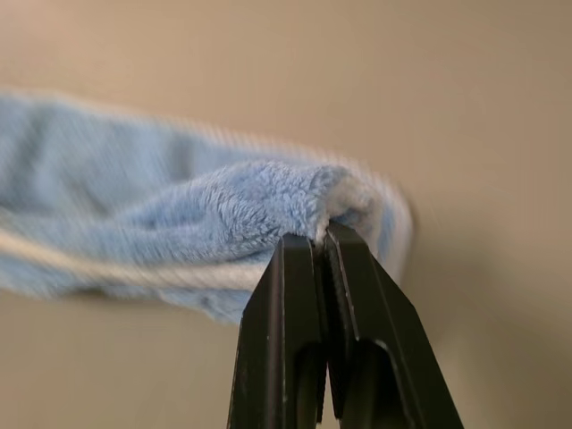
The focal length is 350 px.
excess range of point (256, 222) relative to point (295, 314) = 4.0 centimetres.
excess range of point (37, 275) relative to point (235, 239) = 4.0 centimetres.
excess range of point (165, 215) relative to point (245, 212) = 2.5 centimetres.
